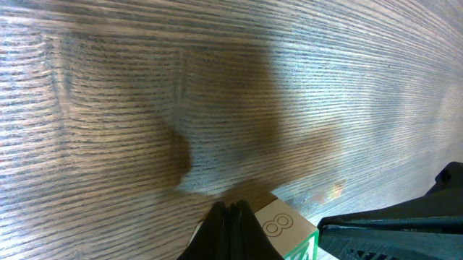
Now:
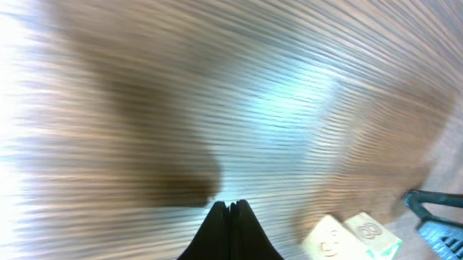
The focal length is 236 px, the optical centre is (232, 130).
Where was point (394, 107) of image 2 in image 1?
[264, 61]
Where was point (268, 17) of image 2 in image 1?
out of view
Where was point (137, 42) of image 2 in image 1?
out of view
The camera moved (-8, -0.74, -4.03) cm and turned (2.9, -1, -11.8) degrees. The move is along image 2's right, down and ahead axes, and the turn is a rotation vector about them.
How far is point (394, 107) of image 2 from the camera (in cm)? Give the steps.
Match in image 1: (264, 61)
Lens distortion: small
Corrected for the turn = (264, 61) rotated by (-2.9, 1, 11.8) degrees = (280, 82)
Shift in x = 280 - 394 = -114 px
Pixels from centre = 280 - 232 = 48 px
Depth = (focal length × move right - pixels from centre × move ahead) / shift = (236 × (-8) - 48 × (-4.03)) / (-114) = (-1888 - (-193.44)) / (-114) = -1694.56 / (-114) = 14.9 cm
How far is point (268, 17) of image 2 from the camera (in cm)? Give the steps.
Match in image 1: out of view, so can't triangulate
Depth by eye ≈ 8.0 cm
